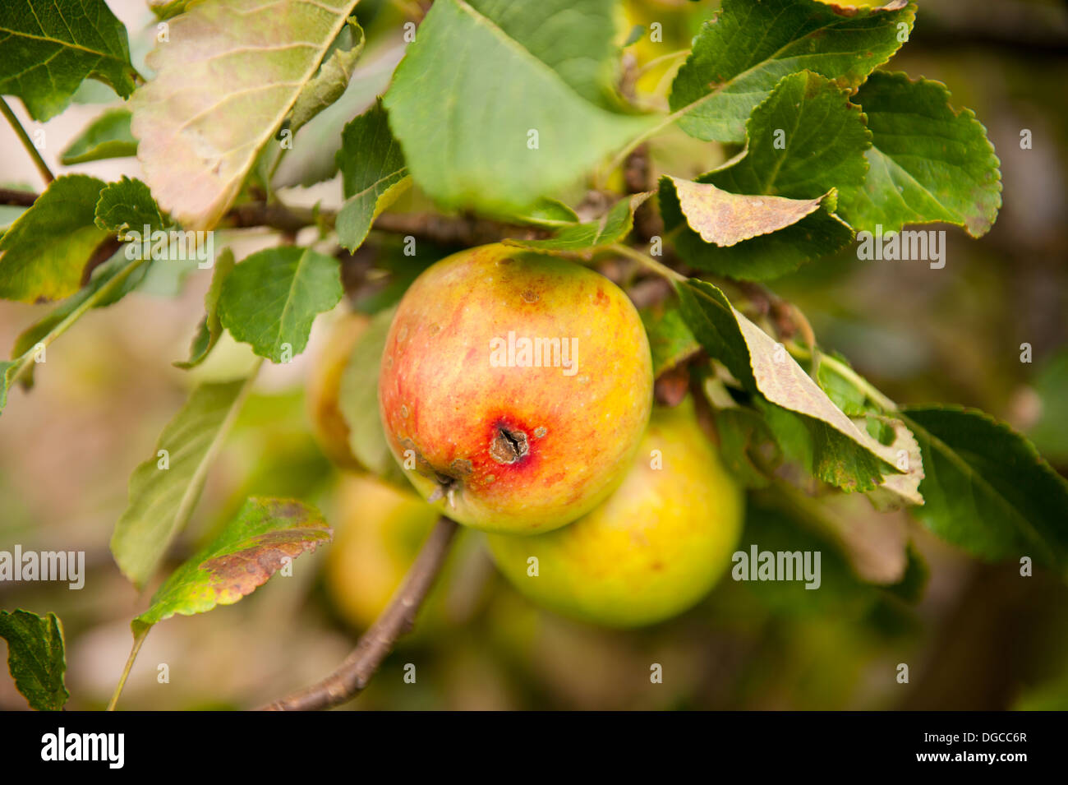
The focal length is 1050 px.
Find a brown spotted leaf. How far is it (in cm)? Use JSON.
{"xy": [239, 560], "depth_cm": 25.2}
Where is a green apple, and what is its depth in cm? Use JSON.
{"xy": [515, 388], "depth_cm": 23.9}
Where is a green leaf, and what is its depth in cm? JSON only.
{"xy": [784, 394], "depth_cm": 22.7}
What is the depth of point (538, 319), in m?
0.241
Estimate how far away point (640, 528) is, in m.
0.290
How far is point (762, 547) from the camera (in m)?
0.358
